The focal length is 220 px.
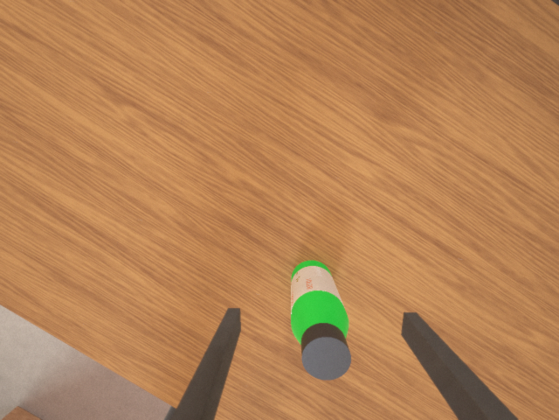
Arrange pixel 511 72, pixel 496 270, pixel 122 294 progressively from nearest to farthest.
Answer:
pixel 511 72, pixel 496 270, pixel 122 294

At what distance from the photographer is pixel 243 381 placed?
0.855ft

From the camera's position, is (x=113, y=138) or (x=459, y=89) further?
(x=113, y=138)

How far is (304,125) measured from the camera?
21.1 centimetres

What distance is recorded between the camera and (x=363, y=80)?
202 mm

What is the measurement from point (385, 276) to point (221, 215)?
7.27 inches

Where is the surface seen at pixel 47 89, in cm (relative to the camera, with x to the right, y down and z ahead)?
(-23.2, -12.0, 21.9)

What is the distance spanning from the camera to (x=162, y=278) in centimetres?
24.5

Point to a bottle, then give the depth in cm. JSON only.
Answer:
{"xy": [319, 321], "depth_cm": 14.6}

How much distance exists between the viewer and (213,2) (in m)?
0.199

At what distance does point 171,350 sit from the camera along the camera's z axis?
0.851ft

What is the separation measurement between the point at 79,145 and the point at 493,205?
0.421 meters

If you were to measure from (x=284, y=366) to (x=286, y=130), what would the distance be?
262 millimetres

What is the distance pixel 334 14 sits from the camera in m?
0.195

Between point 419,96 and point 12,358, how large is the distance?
183.3cm

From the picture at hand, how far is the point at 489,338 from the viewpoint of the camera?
9.26 inches

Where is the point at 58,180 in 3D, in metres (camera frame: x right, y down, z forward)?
(-0.236, -0.031, 0.234)

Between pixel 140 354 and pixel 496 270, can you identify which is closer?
pixel 496 270
